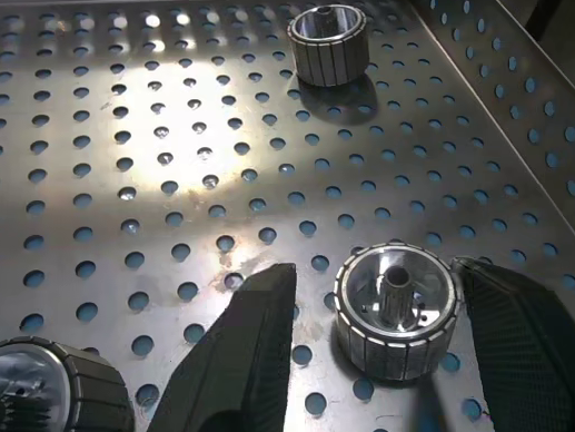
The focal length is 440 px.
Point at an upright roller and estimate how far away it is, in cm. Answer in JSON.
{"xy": [397, 310], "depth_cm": 12.1}
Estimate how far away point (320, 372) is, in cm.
13.3
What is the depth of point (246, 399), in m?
0.06
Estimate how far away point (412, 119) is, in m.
0.20
